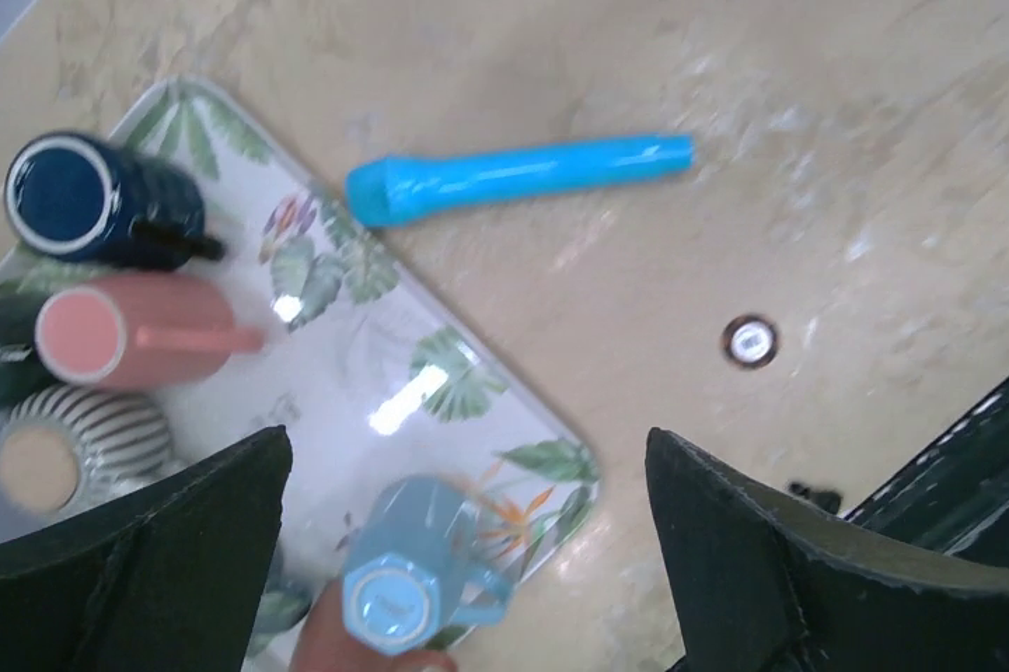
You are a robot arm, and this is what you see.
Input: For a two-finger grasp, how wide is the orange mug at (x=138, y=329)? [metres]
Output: My estimate is 0.073 metres.
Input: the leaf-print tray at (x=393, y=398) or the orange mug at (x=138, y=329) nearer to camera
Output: The orange mug is in front.
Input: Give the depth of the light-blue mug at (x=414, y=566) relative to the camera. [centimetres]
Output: It's roughly 34.5 centimetres from the lens.
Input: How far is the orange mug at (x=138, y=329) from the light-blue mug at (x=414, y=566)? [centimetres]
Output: Straight line: 21.5 centimetres.
